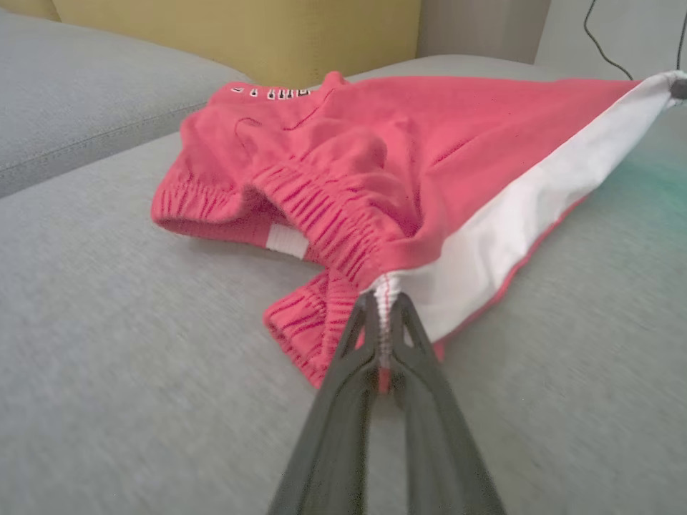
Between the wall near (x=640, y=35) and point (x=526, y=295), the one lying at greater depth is the wall near (x=640, y=35).
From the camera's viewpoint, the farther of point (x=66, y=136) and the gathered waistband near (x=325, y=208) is point (x=66, y=136).
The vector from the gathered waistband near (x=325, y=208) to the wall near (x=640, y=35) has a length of 33.2 inches.
